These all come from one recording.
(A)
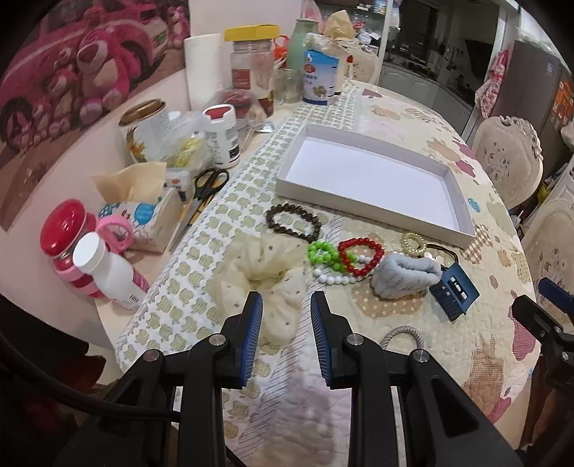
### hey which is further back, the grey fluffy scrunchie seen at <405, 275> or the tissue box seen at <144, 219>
The tissue box.

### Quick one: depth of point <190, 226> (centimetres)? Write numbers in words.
Twenty-nine centimetres.

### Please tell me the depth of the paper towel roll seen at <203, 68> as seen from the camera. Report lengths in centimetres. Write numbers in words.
Thirty-three centimetres.

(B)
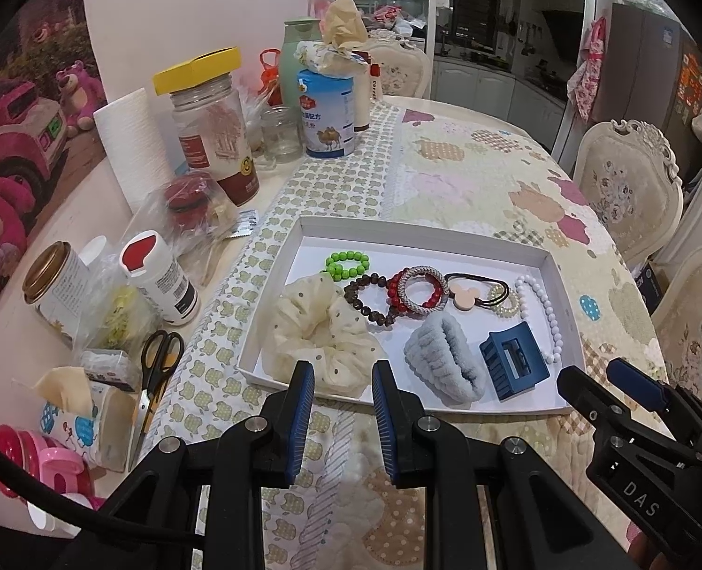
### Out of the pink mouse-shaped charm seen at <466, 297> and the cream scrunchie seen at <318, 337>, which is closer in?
The cream scrunchie.

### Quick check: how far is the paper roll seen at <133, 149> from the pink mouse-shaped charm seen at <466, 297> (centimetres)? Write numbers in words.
Forty-six centimetres.

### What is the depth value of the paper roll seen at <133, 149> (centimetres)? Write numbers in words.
Twenty-seven centimetres.

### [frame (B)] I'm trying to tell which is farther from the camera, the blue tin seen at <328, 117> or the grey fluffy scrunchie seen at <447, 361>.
The blue tin.

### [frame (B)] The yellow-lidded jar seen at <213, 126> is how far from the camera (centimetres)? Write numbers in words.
Thirty-two centimetres.

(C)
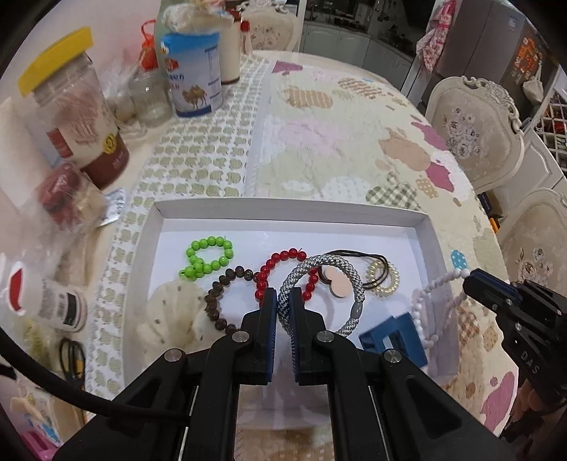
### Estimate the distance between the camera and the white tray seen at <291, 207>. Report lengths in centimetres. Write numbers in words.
Twenty-three centimetres.

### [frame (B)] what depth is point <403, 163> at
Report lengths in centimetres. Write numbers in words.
Fifty centimetres.

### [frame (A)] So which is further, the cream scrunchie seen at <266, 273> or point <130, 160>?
Point <130, 160>.

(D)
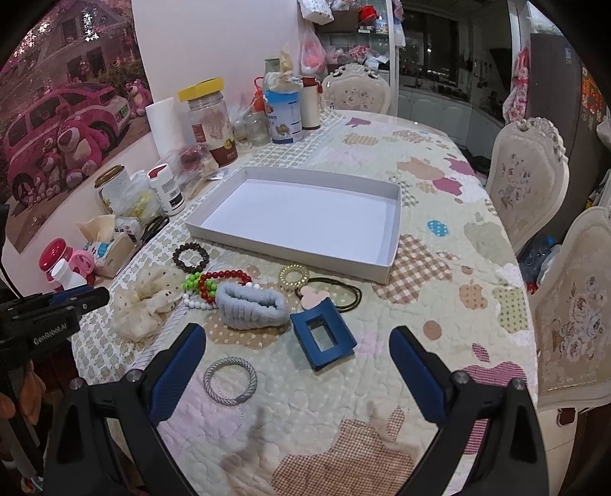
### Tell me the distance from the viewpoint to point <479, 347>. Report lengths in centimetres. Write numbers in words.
Twenty centimetres.

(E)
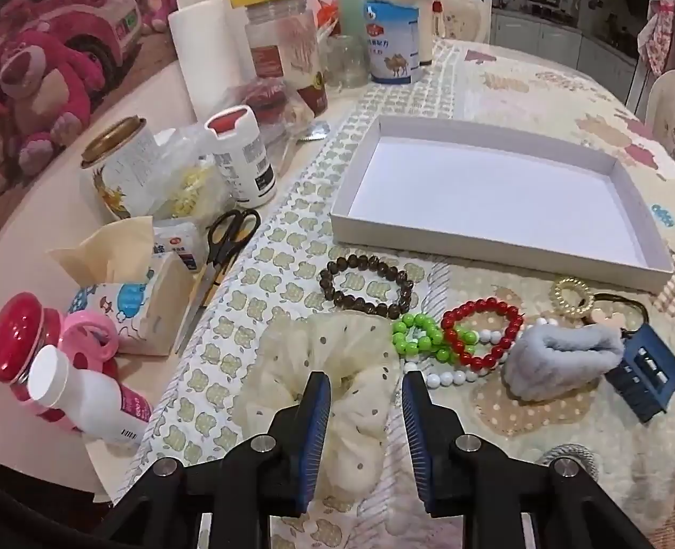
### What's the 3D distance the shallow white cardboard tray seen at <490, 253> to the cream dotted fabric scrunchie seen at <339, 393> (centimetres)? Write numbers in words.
Sixteen centimetres.

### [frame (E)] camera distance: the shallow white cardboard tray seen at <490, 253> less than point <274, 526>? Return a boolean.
False

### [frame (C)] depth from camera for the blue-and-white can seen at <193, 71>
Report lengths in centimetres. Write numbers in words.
Twenty-six centimetres.

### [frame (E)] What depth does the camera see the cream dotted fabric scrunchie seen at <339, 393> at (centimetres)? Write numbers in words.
Twenty centimetres.

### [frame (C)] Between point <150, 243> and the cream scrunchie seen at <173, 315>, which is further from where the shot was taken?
Point <150, 243>.

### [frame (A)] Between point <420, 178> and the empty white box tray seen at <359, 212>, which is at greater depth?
Point <420, 178>.

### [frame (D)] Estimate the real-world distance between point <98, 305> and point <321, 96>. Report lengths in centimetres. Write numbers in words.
Eighty-one centimetres.

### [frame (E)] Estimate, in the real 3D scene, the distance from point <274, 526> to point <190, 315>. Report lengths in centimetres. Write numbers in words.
Nineteen centimetres.

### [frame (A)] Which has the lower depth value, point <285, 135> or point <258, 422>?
Point <258, 422>.

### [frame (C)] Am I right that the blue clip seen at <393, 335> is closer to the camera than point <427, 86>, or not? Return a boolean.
True

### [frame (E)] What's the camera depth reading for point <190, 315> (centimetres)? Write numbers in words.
Twenty-seven centimetres.

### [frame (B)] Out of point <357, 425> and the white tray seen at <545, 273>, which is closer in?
Point <357, 425>.

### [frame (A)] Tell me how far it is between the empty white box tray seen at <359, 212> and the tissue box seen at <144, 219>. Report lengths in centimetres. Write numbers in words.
Twenty-nine centimetres.

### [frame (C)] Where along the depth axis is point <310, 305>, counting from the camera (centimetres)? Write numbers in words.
Twenty centimetres.

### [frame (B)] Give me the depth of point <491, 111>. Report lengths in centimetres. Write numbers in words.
Two hundred fifty-six centimetres.

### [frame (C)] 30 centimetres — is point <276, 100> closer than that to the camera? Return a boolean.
False

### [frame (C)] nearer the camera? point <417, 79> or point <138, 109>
Point <138, 109>.

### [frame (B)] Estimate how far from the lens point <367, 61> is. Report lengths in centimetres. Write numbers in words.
Forty-seven centimetres.

